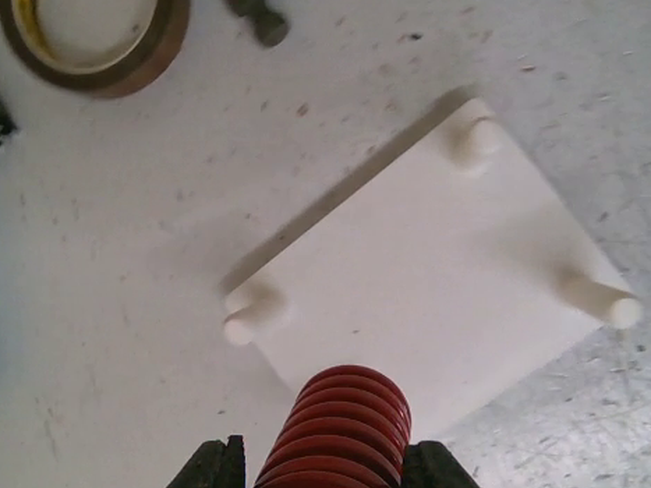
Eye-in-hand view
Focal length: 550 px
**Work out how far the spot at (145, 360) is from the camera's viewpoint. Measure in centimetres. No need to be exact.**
30

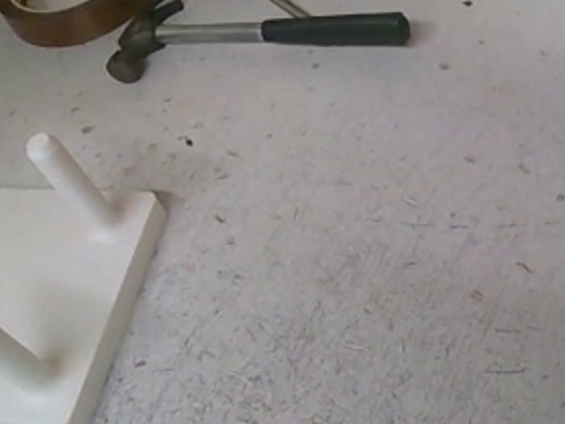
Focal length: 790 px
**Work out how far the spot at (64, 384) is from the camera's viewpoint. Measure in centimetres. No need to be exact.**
34

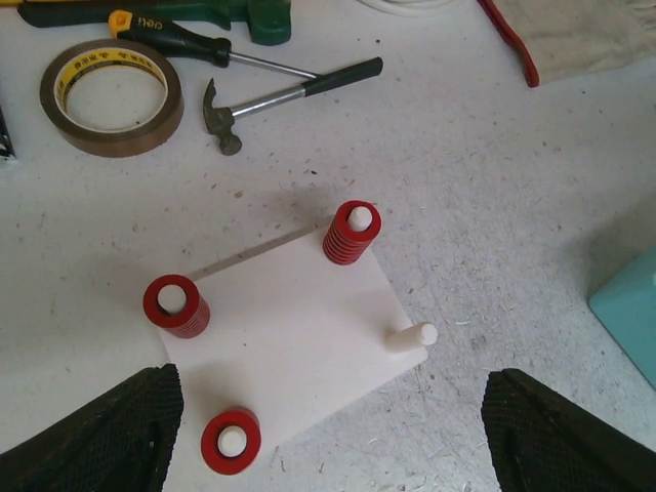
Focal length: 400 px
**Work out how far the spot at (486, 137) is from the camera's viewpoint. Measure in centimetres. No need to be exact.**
38

